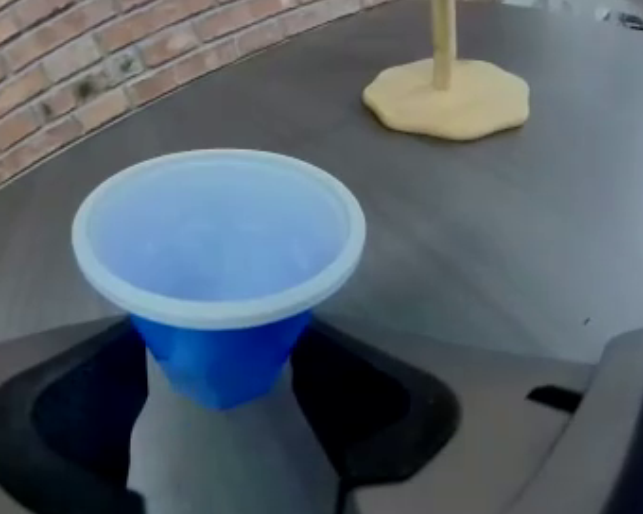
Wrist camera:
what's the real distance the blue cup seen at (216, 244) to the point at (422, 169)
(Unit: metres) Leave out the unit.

0.171

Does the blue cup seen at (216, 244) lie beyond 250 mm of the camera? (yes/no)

No.

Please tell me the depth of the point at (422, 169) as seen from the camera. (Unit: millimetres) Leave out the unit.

214

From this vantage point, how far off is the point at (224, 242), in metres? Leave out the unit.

0.101

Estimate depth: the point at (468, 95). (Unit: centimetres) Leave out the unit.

24.5

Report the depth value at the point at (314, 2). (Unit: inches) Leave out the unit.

19.9

